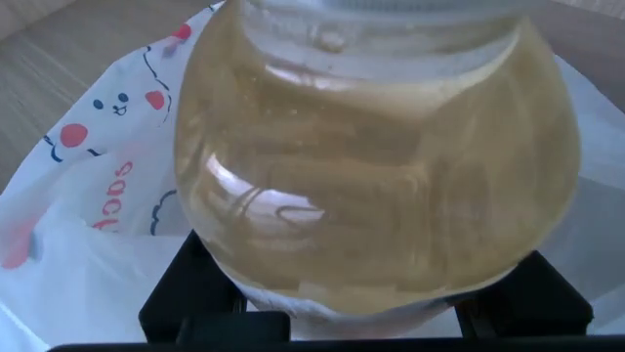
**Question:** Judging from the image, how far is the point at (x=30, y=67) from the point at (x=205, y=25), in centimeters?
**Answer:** around 23.8 centimeters

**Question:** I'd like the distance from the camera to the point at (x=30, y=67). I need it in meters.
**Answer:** around 0.317 meters

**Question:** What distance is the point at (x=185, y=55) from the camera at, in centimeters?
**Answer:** around 19.3 centimeters

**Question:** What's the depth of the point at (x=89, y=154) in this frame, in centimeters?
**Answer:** around 15.5 centimeters

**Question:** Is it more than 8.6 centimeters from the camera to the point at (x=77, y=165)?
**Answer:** yes

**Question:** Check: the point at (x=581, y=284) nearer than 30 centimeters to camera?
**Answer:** yes

